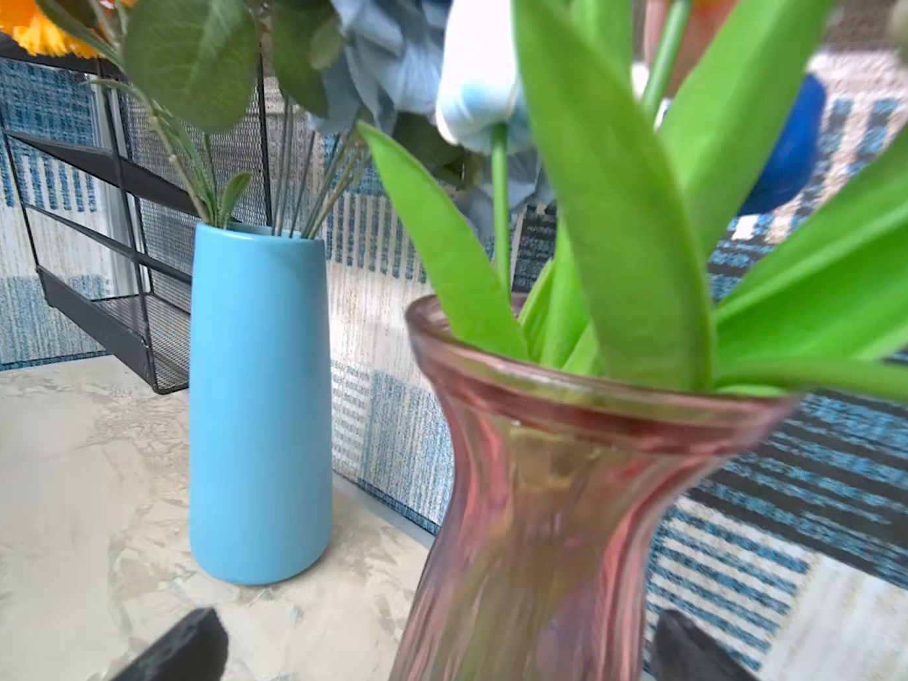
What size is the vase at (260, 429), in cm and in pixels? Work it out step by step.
True span ≈ 21.2 cm
Opposite edges: (259, 228), (261, 583)
Apparent span = sqrt((261 - 259)^2 + (583 - 228)^2) = 355 px
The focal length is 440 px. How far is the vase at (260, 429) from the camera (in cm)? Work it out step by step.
Depth = focal length * true span / apparent span = 440 * 21.2 / 355 = 26.3 cm
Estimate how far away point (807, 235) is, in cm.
8.1
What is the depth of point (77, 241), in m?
0.64
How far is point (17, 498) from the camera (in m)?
0.35
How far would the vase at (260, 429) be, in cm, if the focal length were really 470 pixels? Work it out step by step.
Depth = focal length * true span / apparent span = 470 * 21.2 / 355 = 28.1 cm
